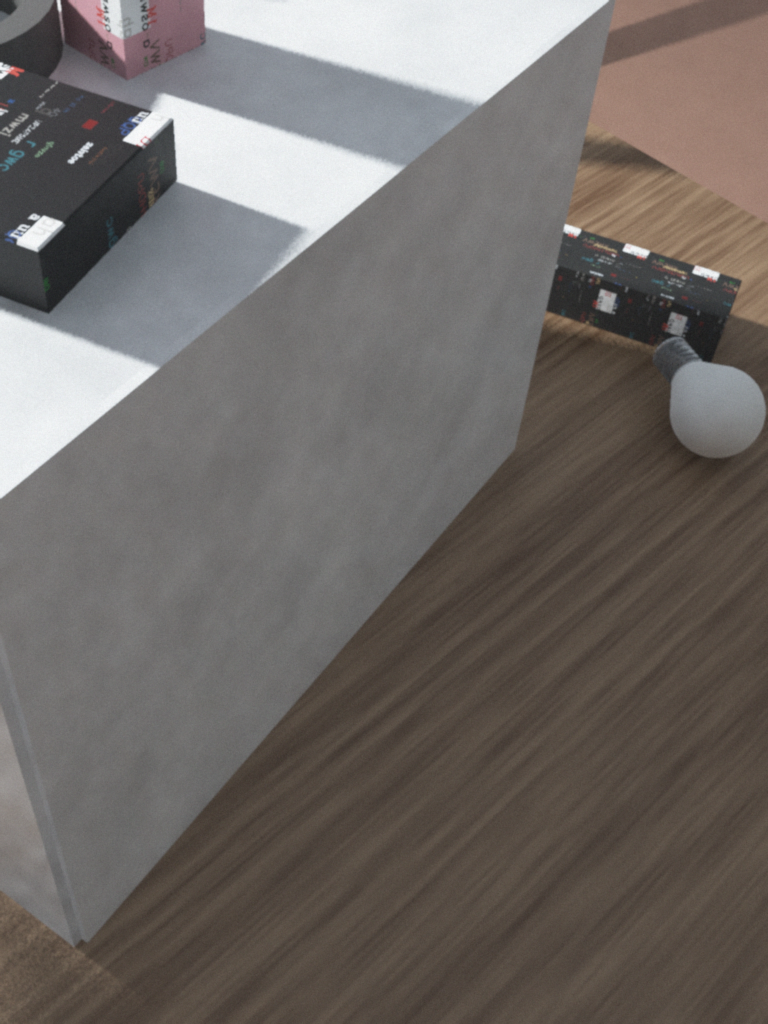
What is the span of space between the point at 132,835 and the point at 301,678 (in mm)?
133

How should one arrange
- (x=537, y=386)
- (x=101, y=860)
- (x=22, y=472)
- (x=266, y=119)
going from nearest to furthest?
(x=22, y=472) → (x=266, y=119) → (x=101, y=860) → (x=537, y=386)

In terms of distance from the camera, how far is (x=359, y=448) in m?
0.570

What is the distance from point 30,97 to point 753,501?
1.709ft

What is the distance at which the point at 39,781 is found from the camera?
46.1cm

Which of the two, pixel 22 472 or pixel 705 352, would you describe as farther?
pixel 705 352

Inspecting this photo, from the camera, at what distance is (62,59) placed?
501 mm

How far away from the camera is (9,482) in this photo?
0.357m

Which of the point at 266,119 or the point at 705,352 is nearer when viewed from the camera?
the point at 266,119

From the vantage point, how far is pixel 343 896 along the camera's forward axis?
60.2 centimetres

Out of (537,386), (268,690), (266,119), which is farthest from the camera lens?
(537,386)

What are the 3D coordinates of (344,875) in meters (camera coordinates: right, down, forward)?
(-0.019, 0.177, 0.609)

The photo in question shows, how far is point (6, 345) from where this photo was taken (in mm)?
393

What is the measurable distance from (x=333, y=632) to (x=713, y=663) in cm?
21.8

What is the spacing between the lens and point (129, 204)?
1.400ft

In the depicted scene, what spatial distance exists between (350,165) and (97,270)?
0.109m

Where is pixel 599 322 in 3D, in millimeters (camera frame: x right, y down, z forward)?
(152, -134, 881)

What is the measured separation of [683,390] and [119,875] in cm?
44.8

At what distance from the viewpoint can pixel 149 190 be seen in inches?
17.19

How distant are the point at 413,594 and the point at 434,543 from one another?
0.134ft

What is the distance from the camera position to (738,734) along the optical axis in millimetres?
677

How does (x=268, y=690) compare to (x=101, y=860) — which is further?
(x=268, y=690)

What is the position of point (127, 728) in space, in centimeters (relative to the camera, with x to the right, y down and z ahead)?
(-10.3, 8.7, 50.1)
